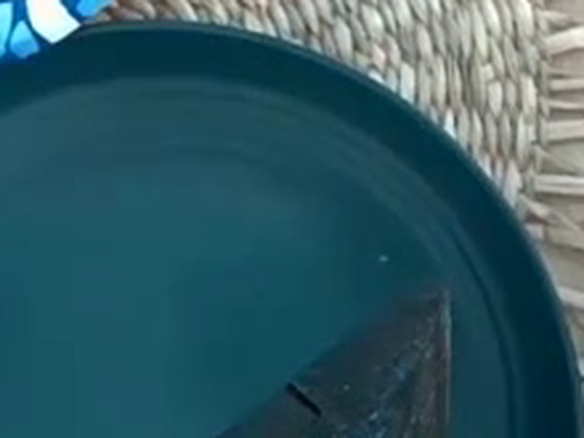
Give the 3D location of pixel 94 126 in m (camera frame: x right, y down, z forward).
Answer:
(-0.047, -0.023, 0.230)

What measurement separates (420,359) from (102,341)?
159mm

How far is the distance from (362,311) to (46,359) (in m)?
0.08

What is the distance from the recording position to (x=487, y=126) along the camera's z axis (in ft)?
0.78

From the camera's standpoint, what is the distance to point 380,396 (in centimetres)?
7.4

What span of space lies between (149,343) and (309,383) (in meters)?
0.15

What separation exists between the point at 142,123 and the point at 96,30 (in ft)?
0.09

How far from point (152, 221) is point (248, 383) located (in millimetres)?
47

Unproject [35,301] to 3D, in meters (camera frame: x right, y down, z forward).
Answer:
(-0.061, 0.020, 0.235)

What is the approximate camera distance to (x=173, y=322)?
0.753 feet

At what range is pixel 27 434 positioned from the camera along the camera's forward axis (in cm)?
23.3

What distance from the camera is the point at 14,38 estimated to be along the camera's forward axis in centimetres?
19.8

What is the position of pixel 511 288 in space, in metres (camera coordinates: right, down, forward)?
(0.053, 0.017, 0.207)

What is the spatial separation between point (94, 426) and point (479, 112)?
0.13 m

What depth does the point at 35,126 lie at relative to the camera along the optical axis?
0.23m

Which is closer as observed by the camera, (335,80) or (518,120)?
(335,80)

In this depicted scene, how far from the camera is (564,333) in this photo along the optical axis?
0.20 metres

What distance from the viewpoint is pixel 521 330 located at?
0.21 m

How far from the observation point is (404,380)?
0.08 meters
